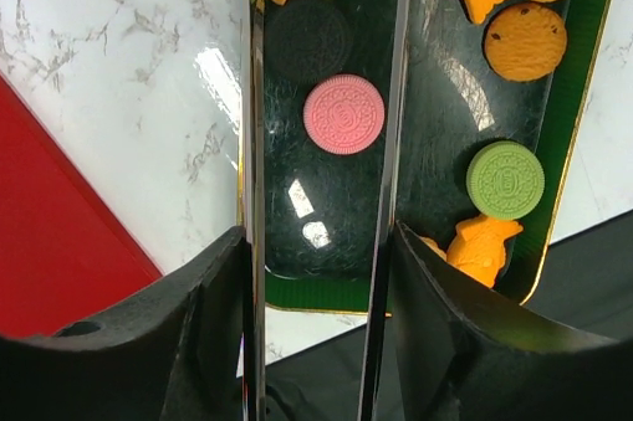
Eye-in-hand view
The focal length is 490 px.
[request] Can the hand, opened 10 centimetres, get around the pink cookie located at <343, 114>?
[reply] yes
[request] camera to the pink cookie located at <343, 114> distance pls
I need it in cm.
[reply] 26.9 centimetres
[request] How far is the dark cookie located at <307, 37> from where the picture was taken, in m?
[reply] 0.246 metres
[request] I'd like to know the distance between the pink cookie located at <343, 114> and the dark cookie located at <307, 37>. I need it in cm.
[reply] 4.7 centimetres
